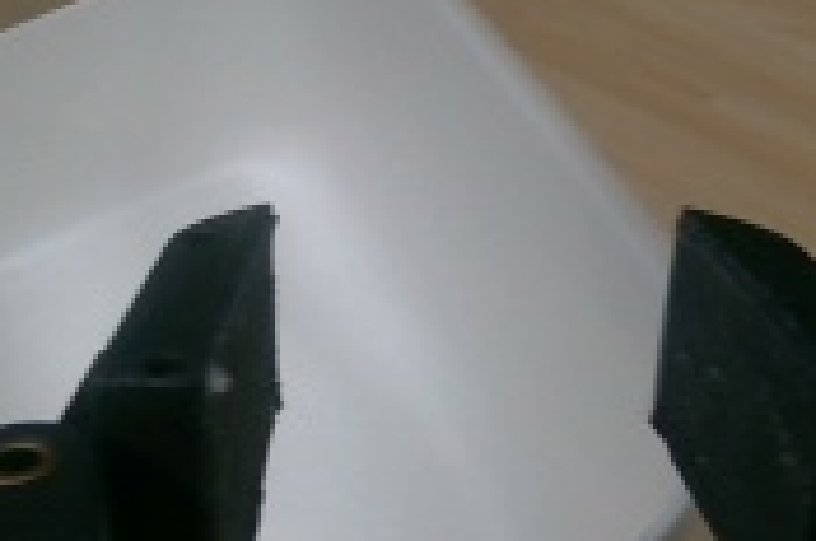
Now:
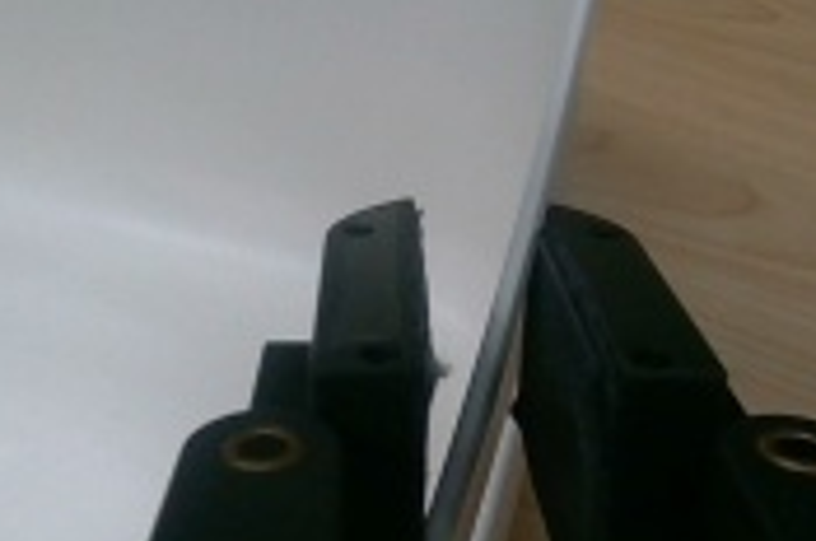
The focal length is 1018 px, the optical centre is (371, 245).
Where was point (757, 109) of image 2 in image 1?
out of view
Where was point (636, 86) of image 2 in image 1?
out of view
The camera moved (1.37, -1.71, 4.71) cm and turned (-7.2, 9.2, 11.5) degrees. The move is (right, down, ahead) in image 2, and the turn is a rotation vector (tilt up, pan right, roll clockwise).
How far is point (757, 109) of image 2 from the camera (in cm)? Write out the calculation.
Match in image 1: out of view, so can't triangulate
Estimated depth ≈ 27.8 cm
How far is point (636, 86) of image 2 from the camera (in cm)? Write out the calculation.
Match in image 1: out of view, so can't triangulate
Estimated depth ≈ 28.8 cm
